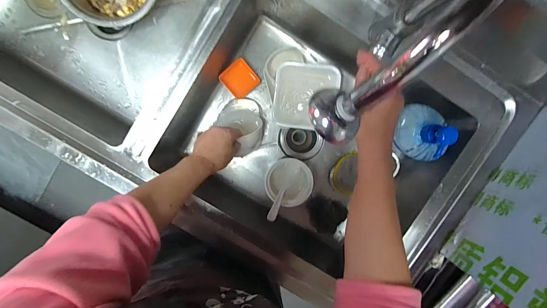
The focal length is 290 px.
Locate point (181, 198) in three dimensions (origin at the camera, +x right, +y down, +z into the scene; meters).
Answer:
(-0.132, 0.065, 0.411)

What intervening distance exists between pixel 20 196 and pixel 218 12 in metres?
1.393

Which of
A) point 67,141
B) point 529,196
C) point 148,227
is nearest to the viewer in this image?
point 148,227

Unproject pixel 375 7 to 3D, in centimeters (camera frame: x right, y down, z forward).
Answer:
(18.2, -26.1, 50.8)

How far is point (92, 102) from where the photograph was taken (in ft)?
2.305

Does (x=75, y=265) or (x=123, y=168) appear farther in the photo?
(x=123, y=168)

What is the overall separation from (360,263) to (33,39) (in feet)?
2.850

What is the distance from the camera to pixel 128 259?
0.307 meters

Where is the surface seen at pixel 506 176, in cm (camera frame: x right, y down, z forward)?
(43.2, 4.1, 52.7)

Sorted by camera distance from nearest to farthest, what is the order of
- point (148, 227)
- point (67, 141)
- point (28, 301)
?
point (28, 301) < point (148, 227) < point (67, 141)

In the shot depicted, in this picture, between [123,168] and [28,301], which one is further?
[123,168]

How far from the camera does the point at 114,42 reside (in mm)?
696

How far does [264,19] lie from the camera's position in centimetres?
69.6

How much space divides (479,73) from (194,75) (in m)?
0.522

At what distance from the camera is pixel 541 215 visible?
426 mm

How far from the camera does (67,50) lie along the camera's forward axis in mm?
692

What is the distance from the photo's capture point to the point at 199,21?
508mm

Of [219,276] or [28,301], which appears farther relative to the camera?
[219,276]

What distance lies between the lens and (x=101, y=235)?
0.964 feet

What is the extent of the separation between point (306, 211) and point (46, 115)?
0.593 metres

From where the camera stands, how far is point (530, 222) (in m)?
0.434

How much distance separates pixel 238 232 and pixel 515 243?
455mm

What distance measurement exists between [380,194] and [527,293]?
23.3cm
